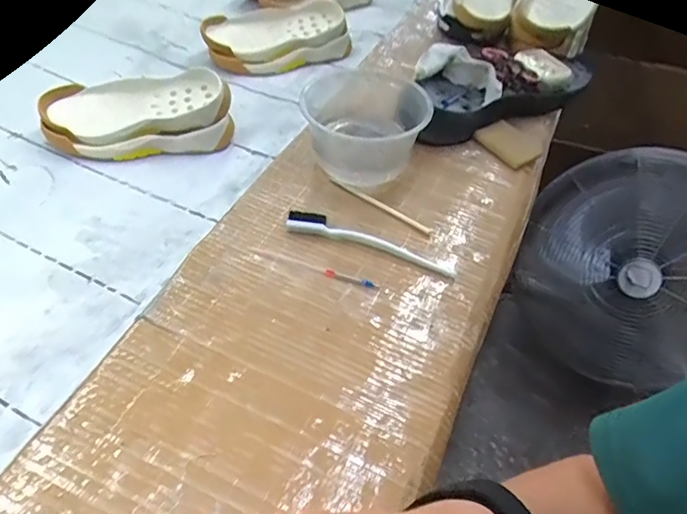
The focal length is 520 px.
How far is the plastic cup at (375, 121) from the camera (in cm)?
57.9
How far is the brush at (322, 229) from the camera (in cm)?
50.6
